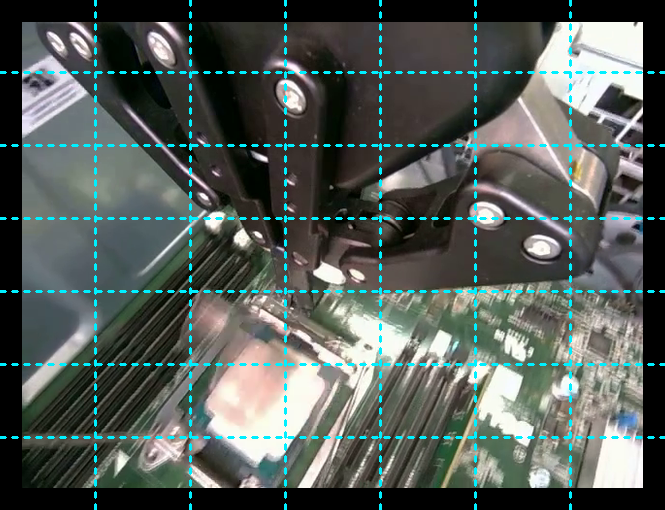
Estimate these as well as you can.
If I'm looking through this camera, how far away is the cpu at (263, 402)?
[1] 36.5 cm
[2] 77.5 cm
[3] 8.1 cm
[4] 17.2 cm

4

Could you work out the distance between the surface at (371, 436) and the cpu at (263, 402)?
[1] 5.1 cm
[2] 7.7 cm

1

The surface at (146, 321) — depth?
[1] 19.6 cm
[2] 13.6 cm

1

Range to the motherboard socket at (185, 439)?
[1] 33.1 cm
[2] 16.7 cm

2

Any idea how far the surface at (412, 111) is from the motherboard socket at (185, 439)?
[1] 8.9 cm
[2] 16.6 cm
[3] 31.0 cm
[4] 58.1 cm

2

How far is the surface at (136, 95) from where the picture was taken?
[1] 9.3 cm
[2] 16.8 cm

1

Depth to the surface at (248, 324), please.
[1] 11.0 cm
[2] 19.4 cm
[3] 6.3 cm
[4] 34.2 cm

2

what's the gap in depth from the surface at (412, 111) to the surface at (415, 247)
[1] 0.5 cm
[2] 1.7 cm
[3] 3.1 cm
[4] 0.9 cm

3

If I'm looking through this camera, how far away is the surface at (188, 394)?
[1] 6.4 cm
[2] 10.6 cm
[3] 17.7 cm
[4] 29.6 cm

3

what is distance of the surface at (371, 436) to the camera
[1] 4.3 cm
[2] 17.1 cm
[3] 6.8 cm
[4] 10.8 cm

2

